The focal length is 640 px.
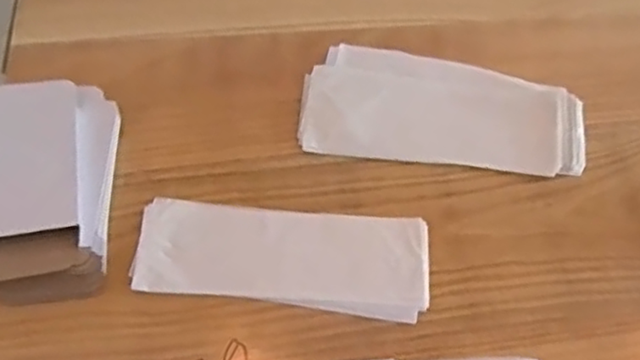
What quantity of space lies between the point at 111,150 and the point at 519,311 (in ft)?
1.312

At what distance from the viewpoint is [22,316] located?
55.2 cm

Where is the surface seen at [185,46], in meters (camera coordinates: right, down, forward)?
(-0.146, -0.145, 0.721)

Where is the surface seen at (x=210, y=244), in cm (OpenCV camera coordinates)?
(-9.6, 5.8, 57.5)

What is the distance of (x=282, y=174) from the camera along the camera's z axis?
2.060ft

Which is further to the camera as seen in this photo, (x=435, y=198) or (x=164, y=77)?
(x=164, y=77)

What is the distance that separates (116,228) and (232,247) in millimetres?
109

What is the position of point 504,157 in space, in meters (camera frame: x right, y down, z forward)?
(0.185, -0.021, 0.633)

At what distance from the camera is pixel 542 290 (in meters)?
0.565

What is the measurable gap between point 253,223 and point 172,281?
0.087 metres

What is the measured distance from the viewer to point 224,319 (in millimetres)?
554

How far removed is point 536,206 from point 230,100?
326 millimetres

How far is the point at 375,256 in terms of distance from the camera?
22.88 inches

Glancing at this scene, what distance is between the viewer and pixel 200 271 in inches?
22.28

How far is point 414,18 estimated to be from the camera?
73.4 cm

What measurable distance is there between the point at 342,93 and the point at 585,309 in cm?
31.0

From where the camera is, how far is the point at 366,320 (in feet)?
1.821

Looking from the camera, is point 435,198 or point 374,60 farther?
point 374,60

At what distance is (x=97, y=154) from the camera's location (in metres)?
0.598

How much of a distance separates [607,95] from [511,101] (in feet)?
0.374

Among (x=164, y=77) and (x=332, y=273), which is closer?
(x=332, y=273)
